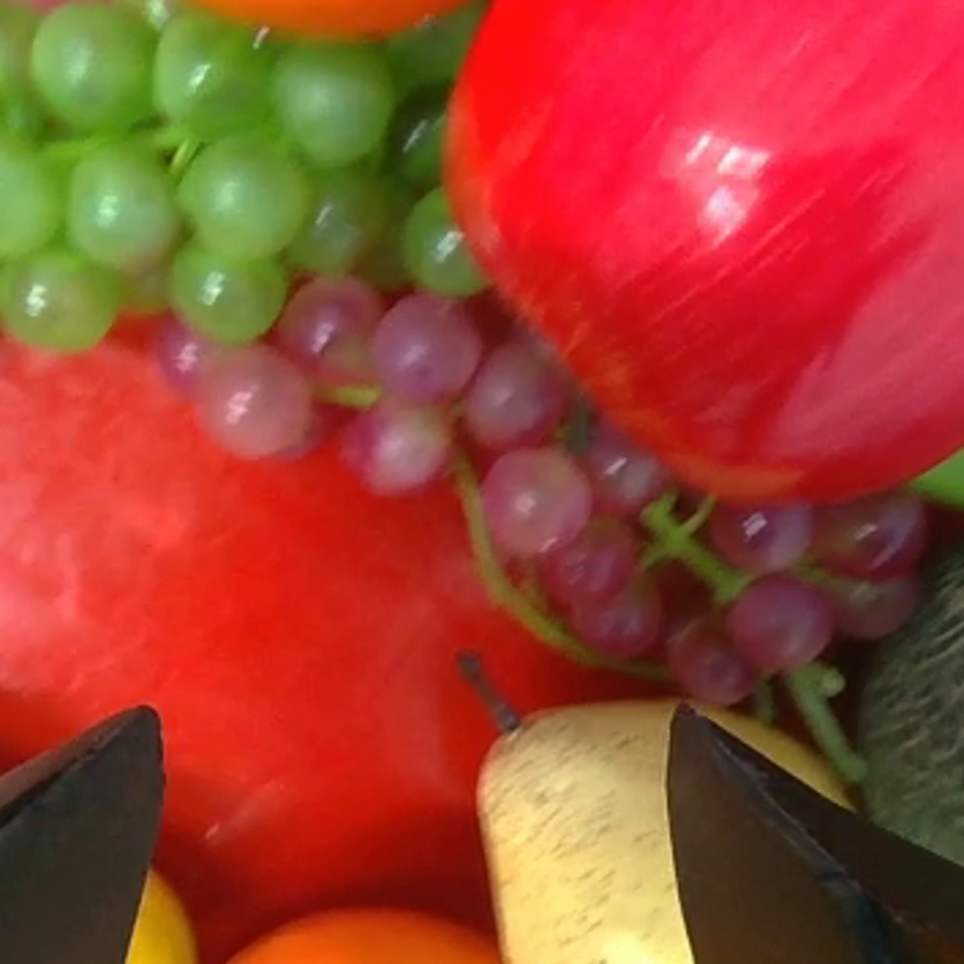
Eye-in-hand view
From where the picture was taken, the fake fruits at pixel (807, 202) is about ten centimetres away.
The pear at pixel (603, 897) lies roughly six centimetres from the fingertips.
